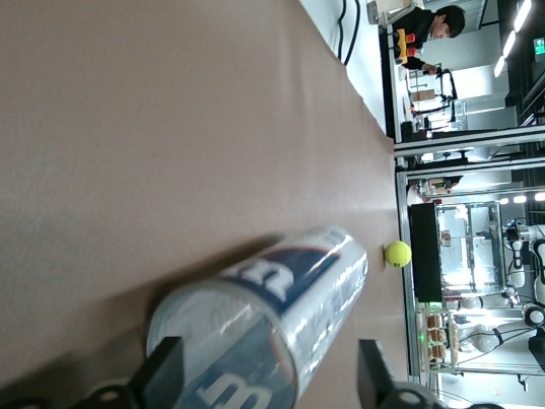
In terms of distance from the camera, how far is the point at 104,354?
164 mm

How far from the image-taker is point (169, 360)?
14.1 centimetres

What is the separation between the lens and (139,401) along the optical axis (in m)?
0.119

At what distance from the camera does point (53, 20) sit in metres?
0.160

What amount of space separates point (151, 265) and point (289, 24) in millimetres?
341

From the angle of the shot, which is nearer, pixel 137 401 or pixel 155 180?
pixel 137 401

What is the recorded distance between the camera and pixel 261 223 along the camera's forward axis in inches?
12.62

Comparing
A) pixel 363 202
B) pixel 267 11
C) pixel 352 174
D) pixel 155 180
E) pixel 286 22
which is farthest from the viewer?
pixel 363 202

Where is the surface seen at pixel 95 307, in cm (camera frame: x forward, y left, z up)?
(16.3, 7.2, -4.2)

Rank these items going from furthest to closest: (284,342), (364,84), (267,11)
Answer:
1. (364,84)
2. (267,11)
3. (284,342)

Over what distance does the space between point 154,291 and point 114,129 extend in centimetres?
7.9

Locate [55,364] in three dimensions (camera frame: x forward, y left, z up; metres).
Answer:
(0.144, 0.079, -0.058)

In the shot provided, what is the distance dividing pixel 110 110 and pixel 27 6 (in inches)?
1.81

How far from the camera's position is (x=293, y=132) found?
416mm

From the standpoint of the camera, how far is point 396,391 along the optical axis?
0.372ft

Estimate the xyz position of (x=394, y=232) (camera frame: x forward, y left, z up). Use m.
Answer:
(1.219, -0.385, -0.090)

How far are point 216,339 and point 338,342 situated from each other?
13.85 inches

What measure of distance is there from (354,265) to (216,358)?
0.143m

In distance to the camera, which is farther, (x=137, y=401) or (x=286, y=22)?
(x=286, y=22)

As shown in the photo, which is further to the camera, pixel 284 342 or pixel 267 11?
pixel 267 11

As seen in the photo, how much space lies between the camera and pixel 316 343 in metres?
0.196

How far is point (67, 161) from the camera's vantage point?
159 mm

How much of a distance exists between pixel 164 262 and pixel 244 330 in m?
0.054
